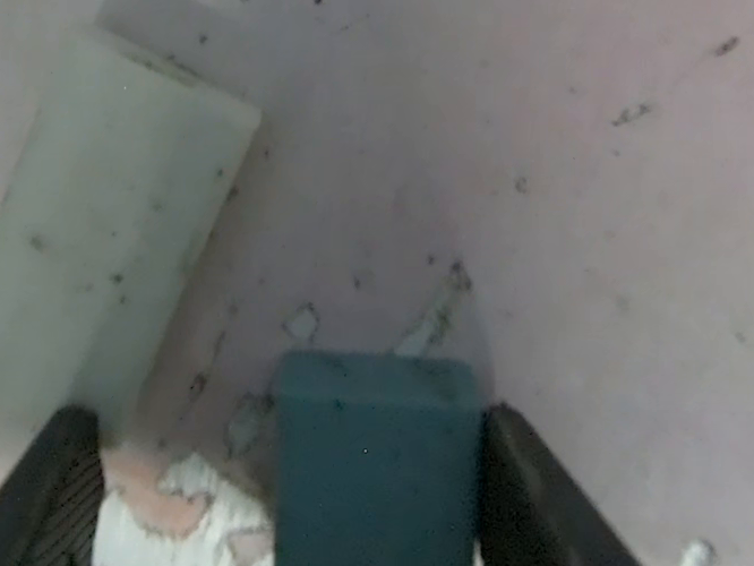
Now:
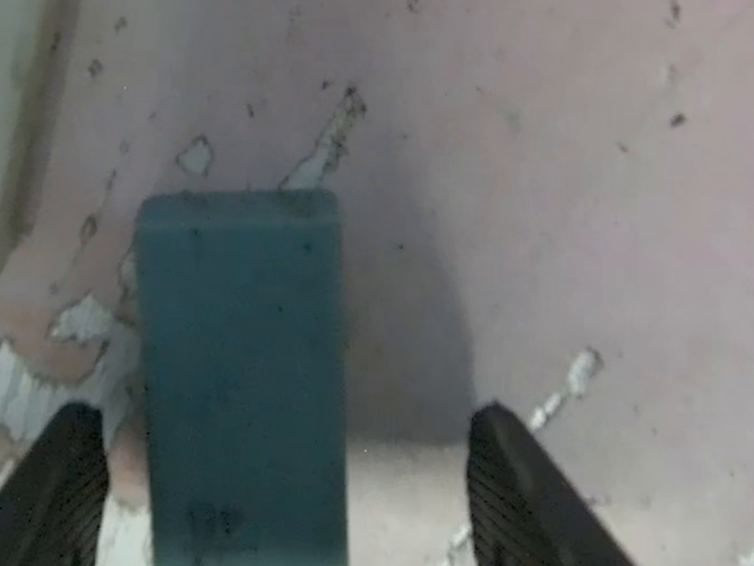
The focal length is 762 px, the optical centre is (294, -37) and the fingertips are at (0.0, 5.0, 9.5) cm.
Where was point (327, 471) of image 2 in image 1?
out of view
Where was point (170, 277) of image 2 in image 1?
[308, 448]
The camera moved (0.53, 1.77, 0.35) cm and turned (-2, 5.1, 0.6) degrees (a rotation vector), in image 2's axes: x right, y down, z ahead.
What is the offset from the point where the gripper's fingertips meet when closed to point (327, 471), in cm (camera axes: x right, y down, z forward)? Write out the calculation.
In image 1: out of view, so can't triangulate
Estimated depth ≈ 9.3 cm
Right of the camera ≈ 0.4 cm
Down from the camera ≈ 5.8 cm
Offset = (right, down, depth) - fingertips = (0.4, 5.8, 9.3) - (0.0, 5.0, 9.5) = (0.4, 0.8, -0.2) cm
Between the fingers? yes
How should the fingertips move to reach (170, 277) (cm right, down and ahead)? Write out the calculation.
In image 1: (308, 448)
Lens distortion: small, but non-square pixels can throw off triangulation
Estimated depth ≈ 9.0 cm
Right of the camera ≈ -1.5 cm
Down from the camera ≈ 3.5 cm
Offset = (right, down, depth) - fingertips = (-1.5, 3.5, 9.0) - (0.0, 5.0, 9.5) = (-1.5, -1.5, -0.5) cm
Between the fingers? maybe
